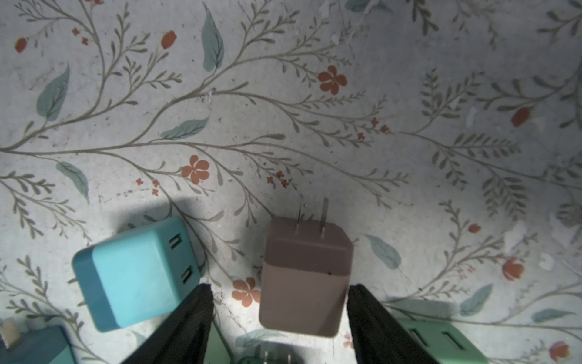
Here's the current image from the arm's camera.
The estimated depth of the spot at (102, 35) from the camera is 11.2 centimeters.
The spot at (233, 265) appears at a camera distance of 12.2 centimeters.
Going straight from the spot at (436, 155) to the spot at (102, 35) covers 19.4 centimeters.
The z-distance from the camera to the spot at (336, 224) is 11.8 centimeters.
